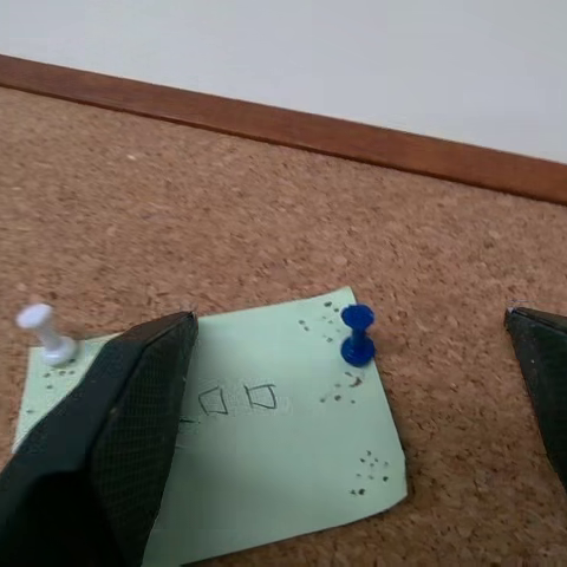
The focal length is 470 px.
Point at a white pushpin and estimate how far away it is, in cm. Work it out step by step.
Position in the image: (46, 331)
Endpoints: (27, 306), (69, 363)
Size in pixels = √((69 - 27)² + (363 - 306)²) = 71 px
Physical size ≈ 1.5 cm
Depth = focal length × physical size / size in pixels = 470 × 1.5 / 71 = 9.9 cm
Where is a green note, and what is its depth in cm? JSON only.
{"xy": [278, 437], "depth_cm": 9.2}
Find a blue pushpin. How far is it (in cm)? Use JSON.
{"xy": [357, 333], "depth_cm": 9.6}
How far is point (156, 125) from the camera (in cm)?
16.0
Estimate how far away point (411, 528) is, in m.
0.082
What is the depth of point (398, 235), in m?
0.126
